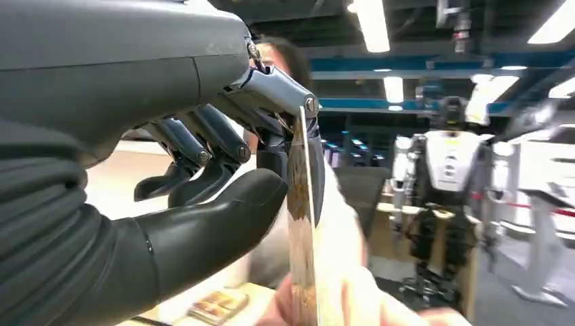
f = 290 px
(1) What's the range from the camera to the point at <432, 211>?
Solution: 139.8 centimetres
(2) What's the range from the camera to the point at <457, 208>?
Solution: 135.8 centimetres
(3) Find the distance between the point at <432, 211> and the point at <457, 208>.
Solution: 11.0 centimetres
